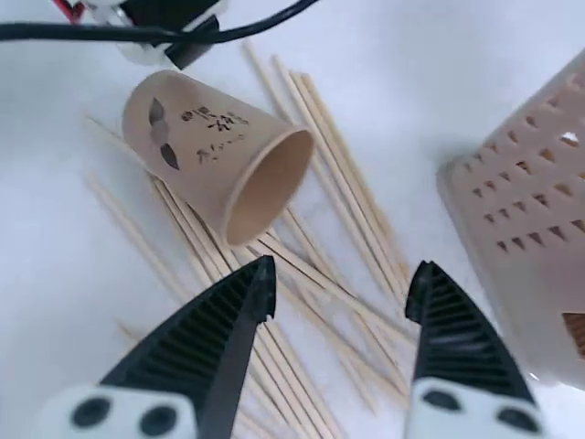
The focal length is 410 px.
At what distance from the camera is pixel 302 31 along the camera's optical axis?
284 mm

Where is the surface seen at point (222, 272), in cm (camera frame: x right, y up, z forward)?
(-4.6, -3.1, 24.6)

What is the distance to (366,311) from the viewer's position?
24.4 centimetres

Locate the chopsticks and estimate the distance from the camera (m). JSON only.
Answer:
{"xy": [311, 283], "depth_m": 0.247}

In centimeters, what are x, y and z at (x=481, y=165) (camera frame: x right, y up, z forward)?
(9.3, 2.7, 21.1)

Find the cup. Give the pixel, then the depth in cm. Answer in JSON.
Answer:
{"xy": [215, 152], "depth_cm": 17.8}

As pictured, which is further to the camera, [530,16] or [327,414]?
[530,16]

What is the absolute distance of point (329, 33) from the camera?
11.20 inches

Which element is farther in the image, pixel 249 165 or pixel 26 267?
pixel 26 267

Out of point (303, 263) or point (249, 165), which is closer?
point (249, 165)

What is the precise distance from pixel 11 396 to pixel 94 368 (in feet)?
0.16

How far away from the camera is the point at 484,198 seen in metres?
0.21

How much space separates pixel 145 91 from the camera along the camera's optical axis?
0.21 m

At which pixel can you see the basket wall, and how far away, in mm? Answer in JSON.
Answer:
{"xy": [526, 210], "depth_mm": 184}

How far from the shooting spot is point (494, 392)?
0.265ft

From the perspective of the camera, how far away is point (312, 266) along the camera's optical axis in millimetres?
249

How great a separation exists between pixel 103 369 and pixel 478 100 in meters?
0.29

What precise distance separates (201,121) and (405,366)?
6.91 inches

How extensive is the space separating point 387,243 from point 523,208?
8.5cm

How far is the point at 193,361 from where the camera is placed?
0.09 m
